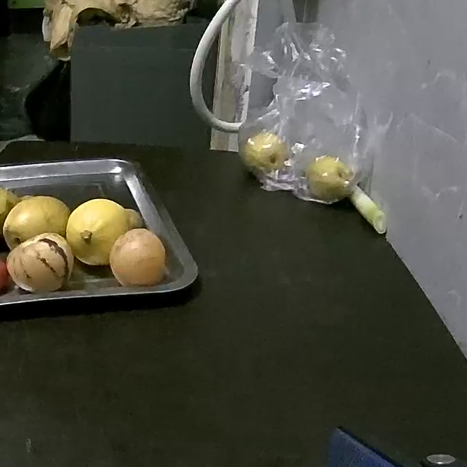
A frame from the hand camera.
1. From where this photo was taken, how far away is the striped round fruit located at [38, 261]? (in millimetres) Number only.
379
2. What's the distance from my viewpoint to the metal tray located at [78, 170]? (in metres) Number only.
0.615
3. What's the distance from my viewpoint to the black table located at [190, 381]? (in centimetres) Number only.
33.5
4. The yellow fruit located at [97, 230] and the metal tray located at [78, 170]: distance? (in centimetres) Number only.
23.9
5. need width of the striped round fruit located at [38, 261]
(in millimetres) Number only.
50
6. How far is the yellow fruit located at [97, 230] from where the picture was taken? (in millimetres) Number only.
407
